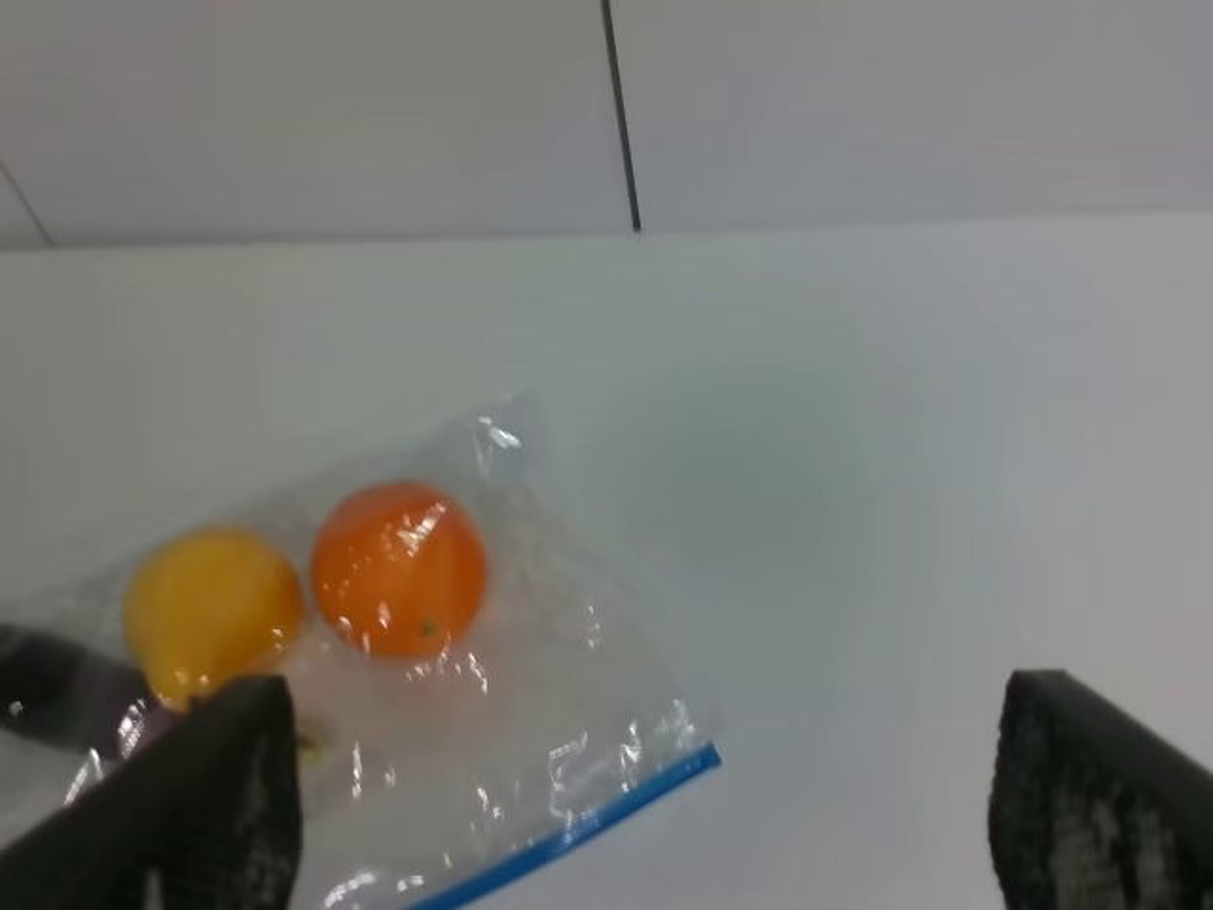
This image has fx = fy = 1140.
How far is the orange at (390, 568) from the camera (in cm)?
48.2
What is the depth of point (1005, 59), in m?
0.539
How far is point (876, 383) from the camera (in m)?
0.562
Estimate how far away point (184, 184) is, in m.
0.663
